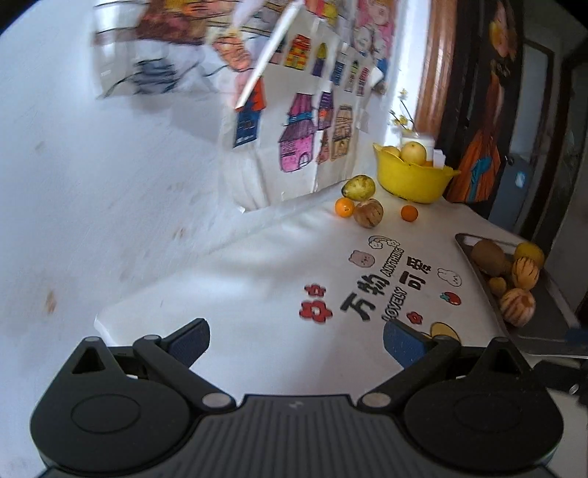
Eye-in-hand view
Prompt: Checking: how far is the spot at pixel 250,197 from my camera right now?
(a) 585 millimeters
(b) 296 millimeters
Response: b

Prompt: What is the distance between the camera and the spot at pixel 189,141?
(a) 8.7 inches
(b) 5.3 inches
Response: a

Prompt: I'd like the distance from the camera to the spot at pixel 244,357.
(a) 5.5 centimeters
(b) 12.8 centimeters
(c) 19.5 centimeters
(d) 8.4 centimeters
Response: c

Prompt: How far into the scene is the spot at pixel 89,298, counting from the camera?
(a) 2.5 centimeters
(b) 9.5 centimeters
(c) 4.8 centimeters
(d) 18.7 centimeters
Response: d

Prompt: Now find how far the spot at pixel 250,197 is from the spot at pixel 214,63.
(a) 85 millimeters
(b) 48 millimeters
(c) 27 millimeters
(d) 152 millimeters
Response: d

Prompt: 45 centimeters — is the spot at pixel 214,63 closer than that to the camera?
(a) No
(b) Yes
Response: b

